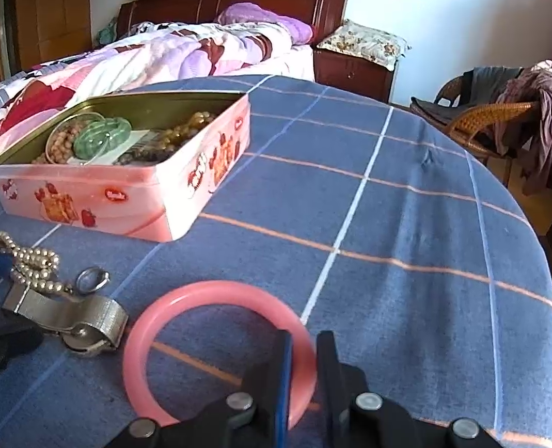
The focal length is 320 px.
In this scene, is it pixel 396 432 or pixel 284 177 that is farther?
pixel 284 177

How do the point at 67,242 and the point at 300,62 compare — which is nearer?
the point at 67,242

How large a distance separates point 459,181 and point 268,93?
260 millimetres

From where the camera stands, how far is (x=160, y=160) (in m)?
0.247

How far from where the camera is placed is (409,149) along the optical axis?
0.892 feet

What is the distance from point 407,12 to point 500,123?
148.3 centimetres

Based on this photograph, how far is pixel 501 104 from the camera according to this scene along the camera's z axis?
0.705m

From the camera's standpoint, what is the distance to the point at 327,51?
178.5cm

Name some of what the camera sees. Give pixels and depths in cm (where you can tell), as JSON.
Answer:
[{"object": "wicker chair", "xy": [480, 115], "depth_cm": 76.9}, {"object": "green bangle", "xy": [101, 136]}, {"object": "pink tin", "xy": [124, 198], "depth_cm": 15.8}, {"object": "bed", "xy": [129, 59], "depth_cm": 78.3}, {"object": "pink bangle", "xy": [186, 312]}]

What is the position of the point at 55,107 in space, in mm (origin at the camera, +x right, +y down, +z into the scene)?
(-618, -345, 685)

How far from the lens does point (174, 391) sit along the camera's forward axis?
105mm

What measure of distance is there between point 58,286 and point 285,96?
332 mm

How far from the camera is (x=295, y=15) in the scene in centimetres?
181.6

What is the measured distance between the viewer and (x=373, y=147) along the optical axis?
0.272m

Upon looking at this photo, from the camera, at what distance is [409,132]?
30.0cm

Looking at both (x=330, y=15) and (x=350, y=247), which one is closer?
(x=350, y=247)

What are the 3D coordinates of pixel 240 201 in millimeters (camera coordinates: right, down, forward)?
(-23, -15, 205)

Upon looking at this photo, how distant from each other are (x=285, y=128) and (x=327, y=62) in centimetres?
182.0
